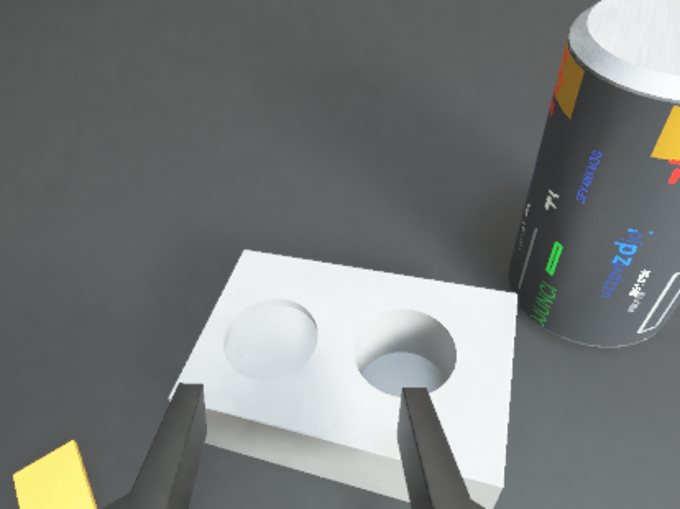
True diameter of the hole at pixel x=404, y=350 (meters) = 0.036 meters
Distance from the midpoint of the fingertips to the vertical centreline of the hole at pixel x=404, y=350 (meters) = 0.048 meters
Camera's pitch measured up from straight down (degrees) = 41 deg
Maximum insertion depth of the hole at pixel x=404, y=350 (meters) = 0.031 meters
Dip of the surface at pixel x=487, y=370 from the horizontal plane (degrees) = 0 deg
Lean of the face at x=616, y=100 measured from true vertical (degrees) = 0 deg
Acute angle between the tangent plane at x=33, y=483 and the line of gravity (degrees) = 90 deg
